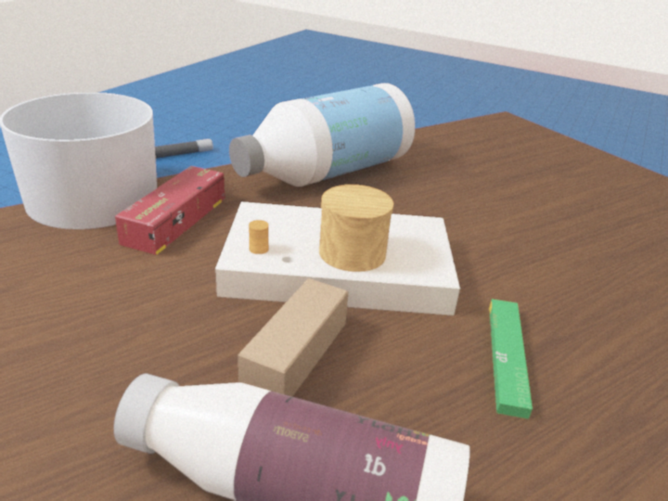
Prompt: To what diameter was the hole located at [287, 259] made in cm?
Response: 0.8 cm

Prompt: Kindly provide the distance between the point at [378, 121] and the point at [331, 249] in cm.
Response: 18.0 cm

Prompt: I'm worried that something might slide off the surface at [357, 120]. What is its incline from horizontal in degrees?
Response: 51 deg

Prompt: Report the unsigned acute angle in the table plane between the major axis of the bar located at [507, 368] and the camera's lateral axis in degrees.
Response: 79 deg

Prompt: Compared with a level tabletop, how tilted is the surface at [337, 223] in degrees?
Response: 90 deg

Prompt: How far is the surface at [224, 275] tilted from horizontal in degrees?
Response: 90 deg

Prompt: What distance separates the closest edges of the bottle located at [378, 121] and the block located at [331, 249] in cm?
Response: 3.7 cm

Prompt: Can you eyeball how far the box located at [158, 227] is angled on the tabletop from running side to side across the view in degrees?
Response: 70 deg

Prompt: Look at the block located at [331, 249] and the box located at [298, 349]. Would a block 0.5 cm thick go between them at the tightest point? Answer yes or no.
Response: yes

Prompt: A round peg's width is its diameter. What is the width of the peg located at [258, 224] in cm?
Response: 1.3 cm

